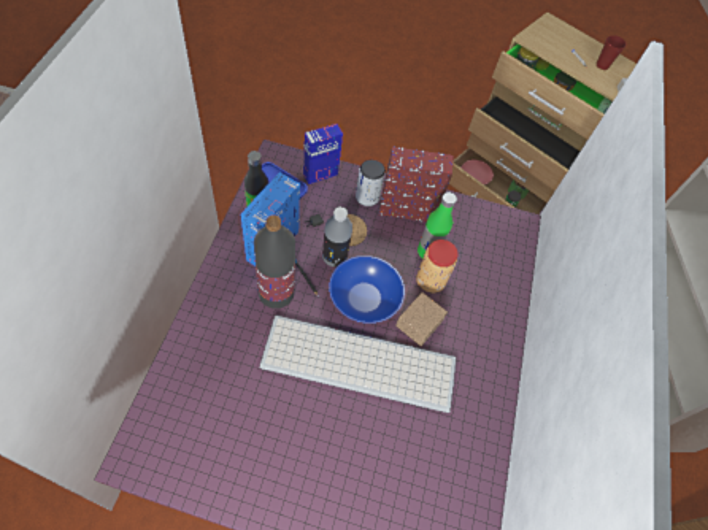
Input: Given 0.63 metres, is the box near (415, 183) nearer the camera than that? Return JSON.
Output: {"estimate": false}
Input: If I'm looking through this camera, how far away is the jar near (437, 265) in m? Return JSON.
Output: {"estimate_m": 1.34}
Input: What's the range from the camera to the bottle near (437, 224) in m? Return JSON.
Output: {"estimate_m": 1.36}
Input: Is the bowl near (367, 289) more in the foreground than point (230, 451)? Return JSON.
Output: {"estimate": false}
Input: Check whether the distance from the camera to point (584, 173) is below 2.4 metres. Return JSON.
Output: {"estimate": true}
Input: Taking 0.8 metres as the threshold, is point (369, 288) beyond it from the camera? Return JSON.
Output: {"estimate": true}
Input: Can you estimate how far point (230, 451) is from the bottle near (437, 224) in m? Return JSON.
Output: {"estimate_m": 0.68}
